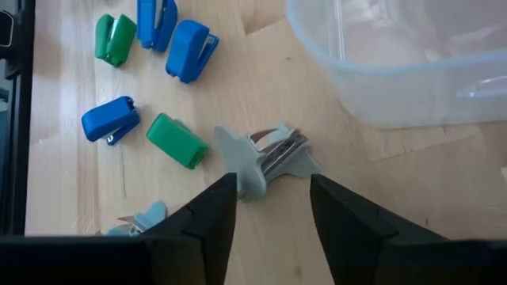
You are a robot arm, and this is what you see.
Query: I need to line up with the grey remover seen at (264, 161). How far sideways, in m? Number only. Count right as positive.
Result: -0.005
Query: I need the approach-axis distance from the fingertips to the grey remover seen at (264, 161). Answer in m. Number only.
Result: 0.029
